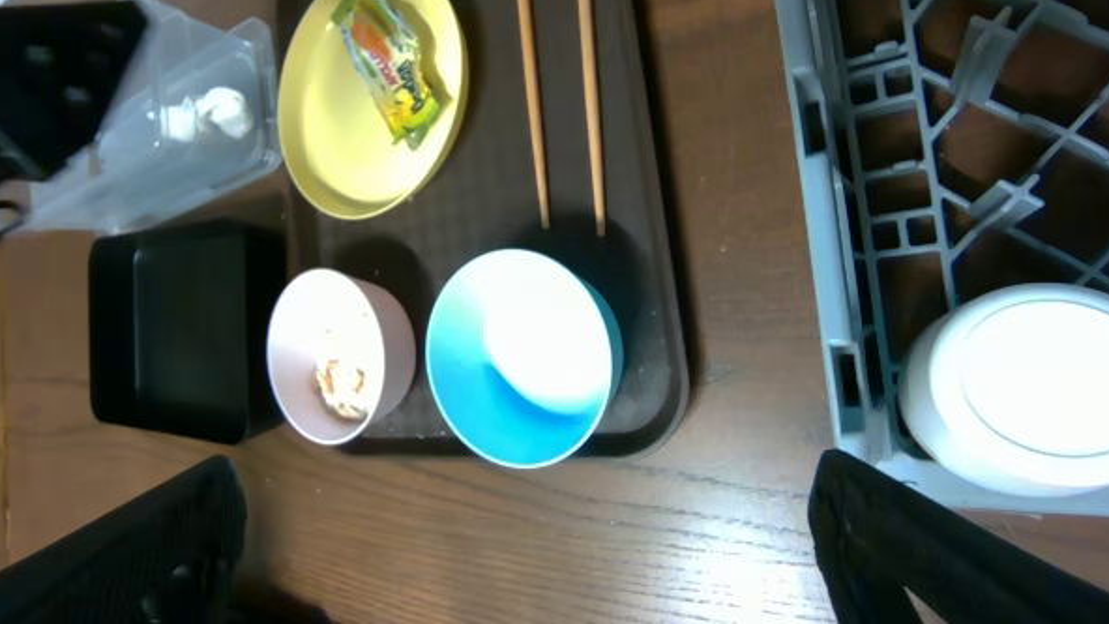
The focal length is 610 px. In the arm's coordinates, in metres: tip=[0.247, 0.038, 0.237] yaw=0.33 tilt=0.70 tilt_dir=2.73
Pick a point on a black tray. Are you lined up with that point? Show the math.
Black tray: at (401, 250)
Spot straight below the gripper: (780, 363)
Offset right in the picture ≈ -0.253 m
Offset up in the picture ≈ 0.068 m
Picture right, in the arm's axes = (cos(yaw), sin(yaw)) = (cos(0.33), sin(0.33)) = (0.946, 0.324)
Picture up, in the arm's axes = (-sin(yaw), cos(yaw)) = (-0.324, 0.946)
Move = offset right × picture right + offset up × picture up = -0.253 × (0.946, 0.324) + 0.068 × (-0.324, 0.946) = (-0.261, -0.018) m
Goal = tip + move = (0.247, 0.038) + (-0.261, -0.018) = (-0.014, 0.020) m
Length of the move = √((-0.261)² + (-0.018)²) = 0.262 m
Lined up (within 0.02 m)? 0.262 ≥ 0.02, so no
